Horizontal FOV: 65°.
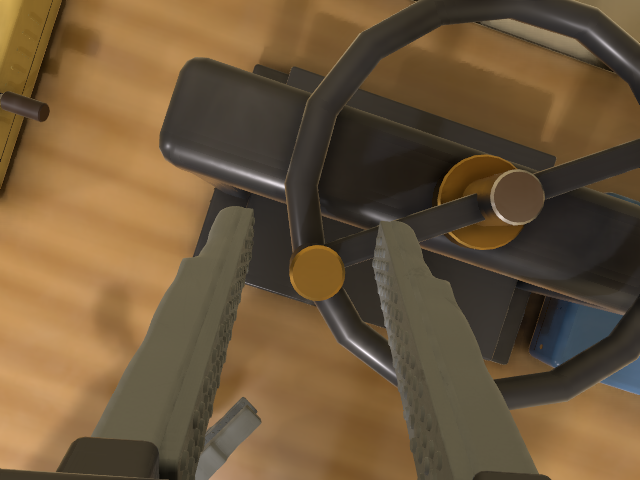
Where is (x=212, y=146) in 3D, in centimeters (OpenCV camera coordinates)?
(-5.0, -4.3, 23.1)

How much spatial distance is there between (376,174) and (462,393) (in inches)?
6.14

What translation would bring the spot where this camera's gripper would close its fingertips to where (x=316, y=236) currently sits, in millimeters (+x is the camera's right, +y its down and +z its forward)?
(0, 0, 36)

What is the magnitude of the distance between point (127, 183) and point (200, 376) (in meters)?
0.43

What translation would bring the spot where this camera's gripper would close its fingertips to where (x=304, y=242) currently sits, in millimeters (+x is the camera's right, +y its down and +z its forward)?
(-5, 2, 35)

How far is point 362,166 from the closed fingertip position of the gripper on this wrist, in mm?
79

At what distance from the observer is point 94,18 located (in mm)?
479

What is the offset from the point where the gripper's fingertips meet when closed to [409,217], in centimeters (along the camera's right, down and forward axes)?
(3.9, -0.8, 4.1)

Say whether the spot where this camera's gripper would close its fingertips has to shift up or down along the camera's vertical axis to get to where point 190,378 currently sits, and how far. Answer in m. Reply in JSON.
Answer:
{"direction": "down", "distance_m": 0.026}

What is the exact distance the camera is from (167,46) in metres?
0.48

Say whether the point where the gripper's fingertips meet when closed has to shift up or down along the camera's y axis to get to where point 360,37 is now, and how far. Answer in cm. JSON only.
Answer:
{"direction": "up", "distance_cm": 8.2}

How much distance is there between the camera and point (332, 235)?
0.43m

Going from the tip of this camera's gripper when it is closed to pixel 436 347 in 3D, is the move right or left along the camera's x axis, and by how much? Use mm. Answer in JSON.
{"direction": "right", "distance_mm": 26}

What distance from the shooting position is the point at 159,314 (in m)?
0.10

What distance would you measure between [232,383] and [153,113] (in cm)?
27.4

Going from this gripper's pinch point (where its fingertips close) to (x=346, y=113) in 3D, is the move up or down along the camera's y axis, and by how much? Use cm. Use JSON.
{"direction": "up", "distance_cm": 5.9}

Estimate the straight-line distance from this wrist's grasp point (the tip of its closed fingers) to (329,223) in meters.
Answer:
0.26

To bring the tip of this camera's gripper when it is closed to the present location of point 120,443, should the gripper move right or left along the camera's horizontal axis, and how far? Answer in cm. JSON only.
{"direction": "left", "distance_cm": 2.7}

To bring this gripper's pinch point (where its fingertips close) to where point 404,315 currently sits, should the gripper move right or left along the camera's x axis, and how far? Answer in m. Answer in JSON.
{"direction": "right", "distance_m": 0.022}

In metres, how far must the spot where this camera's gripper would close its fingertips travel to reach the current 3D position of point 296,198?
0.04
